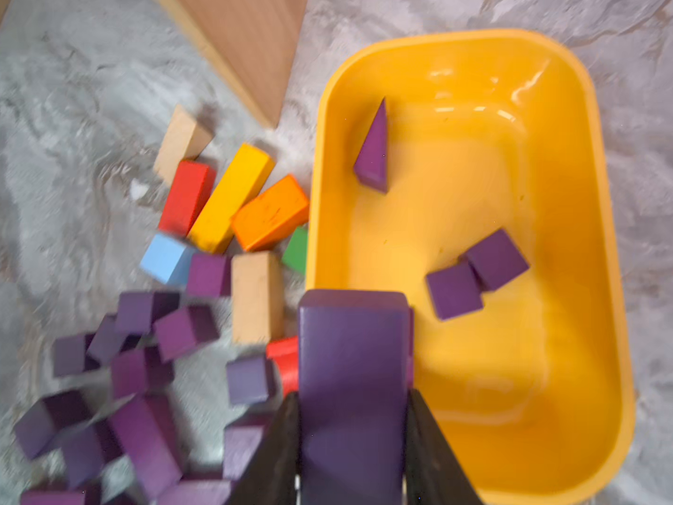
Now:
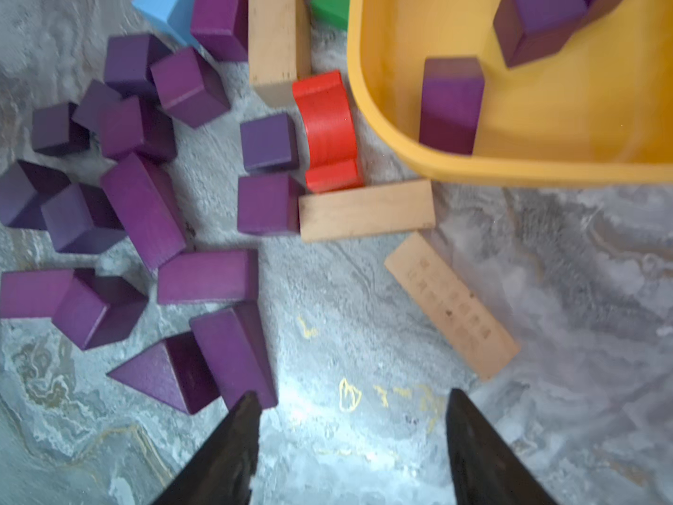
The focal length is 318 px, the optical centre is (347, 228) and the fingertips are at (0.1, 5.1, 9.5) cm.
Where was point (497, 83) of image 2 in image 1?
[429, 332]
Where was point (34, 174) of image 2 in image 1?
[54, 409]
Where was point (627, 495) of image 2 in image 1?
out of view
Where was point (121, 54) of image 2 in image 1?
[130, 308]
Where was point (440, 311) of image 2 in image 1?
out of view
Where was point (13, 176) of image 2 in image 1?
[36, 412]
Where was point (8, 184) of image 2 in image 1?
[30, 419]
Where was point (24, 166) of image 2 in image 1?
[47, 403]
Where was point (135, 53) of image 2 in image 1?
[142, 309]
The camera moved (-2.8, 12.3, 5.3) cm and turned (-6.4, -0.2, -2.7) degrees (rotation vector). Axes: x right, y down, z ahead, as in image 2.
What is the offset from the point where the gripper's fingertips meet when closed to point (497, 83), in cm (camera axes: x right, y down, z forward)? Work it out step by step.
Same point in image 1: (429, 332)
Lens distortion: small, but non-square pixels can throw off triangulation
Estimated depth ≈ 18.2 cm
Right of the camera ≈ 8.6 cm
Down from the camera ≈ -7.8 cm
From the fingertips = (right, down, depth) - fingertips = (8.6, -7.8, 18.2) - (0.1, 5.1, 9.5) = (8.5, -12.9, 8.7) cm
Between the fingers? no
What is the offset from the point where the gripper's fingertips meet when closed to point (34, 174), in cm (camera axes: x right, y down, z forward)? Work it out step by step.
Same point in image 1: (54, 409)
Lens distortion: small, but non-square pixels can throw off triangulation
Estimated depth ≈ 20.4 cm
Right of the camera ≈ -20.2 cm
Down from the camera ≈ -3.2 cm
From the fingertips = (right, down, depth) - fingertips = (-20.2, -3.2, 20.4) - (0.1, 5.1, 9.5) = (-20.3, -8.3, 10.9) cm
Between the fingers? no
